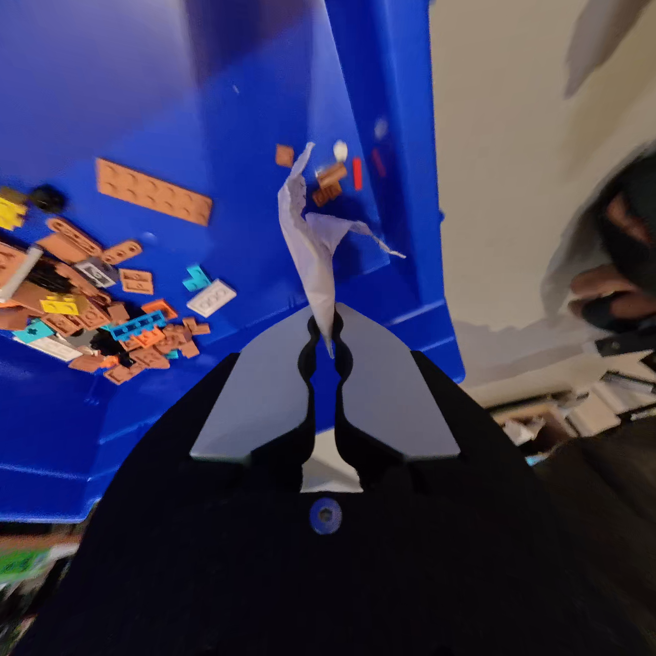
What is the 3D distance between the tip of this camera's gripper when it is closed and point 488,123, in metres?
0.140

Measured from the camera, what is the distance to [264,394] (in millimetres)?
79

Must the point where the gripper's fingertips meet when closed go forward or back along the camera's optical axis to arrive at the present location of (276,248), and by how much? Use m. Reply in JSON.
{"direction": "forward", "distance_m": 0.037}

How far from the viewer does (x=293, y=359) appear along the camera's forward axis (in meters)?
0.092

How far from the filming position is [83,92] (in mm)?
111

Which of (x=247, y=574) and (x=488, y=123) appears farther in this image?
(x=488, y=123)

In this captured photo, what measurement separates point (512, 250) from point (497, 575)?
0.253 meters

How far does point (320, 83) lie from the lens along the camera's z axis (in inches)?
4.91

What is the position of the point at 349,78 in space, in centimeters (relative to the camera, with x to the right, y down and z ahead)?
(0.9, -10.8, 12.0)

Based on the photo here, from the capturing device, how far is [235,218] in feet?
0.530

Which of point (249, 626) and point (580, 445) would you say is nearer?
point (249, 626)

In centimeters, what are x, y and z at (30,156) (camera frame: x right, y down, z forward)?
(-13.1, -7.6, 12.2)

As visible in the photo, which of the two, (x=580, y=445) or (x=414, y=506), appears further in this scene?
(x=580, y=445)

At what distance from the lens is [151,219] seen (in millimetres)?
152

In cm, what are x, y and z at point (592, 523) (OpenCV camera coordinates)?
(22.1, 16.4, 23.0)

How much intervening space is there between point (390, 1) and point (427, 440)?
0.393 feet

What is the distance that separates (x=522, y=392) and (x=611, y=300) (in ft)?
1.159

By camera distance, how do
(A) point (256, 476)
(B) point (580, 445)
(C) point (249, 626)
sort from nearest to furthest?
(C) point (249, 626) → (A) point (256, 476) → (B) point (580, 445)

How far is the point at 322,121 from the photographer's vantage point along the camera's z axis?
0.444 ft

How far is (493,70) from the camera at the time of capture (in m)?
0.137

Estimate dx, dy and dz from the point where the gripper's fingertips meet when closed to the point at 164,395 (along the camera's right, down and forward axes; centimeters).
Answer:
(-13.0, 6.3, 7.6)

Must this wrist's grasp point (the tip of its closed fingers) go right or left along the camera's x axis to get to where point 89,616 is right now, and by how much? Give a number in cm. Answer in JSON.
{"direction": "left", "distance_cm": 3.3}

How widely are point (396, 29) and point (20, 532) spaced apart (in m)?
1.774

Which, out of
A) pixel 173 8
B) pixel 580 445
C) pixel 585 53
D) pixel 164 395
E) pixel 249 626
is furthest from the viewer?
pixel 580 445

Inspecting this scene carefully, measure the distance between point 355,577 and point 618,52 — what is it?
25.2 centimetres

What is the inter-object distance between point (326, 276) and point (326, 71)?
99 mm

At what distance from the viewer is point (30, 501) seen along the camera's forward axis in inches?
6.83
